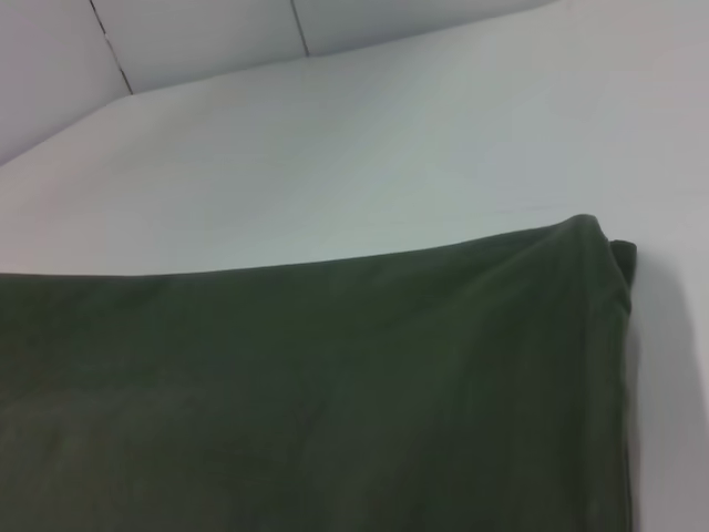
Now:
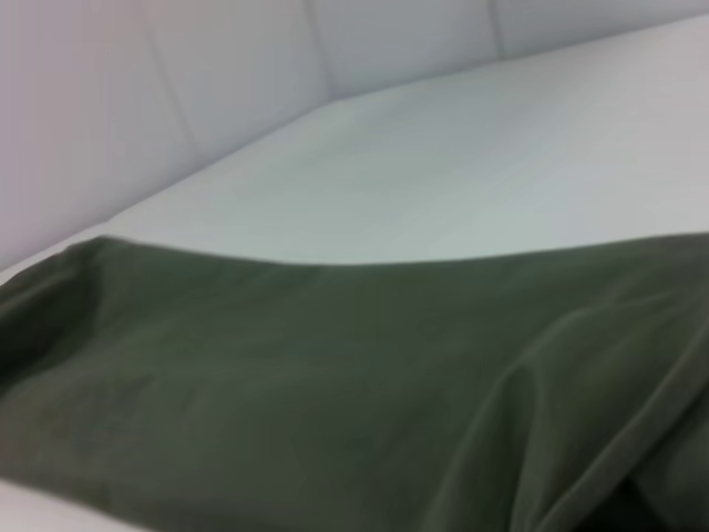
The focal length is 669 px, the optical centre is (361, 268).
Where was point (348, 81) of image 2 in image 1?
[139, 75]
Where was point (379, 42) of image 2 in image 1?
[170, 32]
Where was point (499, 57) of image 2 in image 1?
[304, 54]
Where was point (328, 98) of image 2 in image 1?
[119, 93]
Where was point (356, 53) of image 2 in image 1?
[144, 44]
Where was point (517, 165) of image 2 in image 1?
[297, 231]
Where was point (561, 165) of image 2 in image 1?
[343, 236]
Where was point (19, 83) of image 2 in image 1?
out of view
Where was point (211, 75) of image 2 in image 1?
out of view
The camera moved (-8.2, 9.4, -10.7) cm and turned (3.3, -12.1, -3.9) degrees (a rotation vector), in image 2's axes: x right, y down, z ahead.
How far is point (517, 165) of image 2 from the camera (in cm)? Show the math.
Match in image 1: (297, 231)
Lens distortion: small
Corrected for the turn = (297, 231) rotated by (-3.3, 12.1, 3.9) degrees = (440, 270)
Shift in y = 270 - 165 = 105 px
Pixels from centre = 270 - 268 = 2 px
Depth = (focal length * move down - pixels from centre * move ahead) / shift = (669 * 9.4 - 2 * (-10.7)) / 105 = (6288.6 - (-21.4)) / 105 = 6310 / 105 = 60.1 cm
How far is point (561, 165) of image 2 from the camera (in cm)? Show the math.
Match in image 1: (343, 236)
Lens distortion: small
Corrected for the turn = (343, 236) rotated by (-3.3, 12.1, 3.9) degrees = (487, 278)
Shift in y = 278 - 165 = 113 px
Pixels from centre = 278 - 268 = 10 px
Depth = (focal length * move down - pixels from centre * move ahead) / shift = (669 * 9.4 - 10 * (-10.7)) / 113 = (6288.6 - (-107)) / 113 = 6395.6 / 113 = 56.6 cm
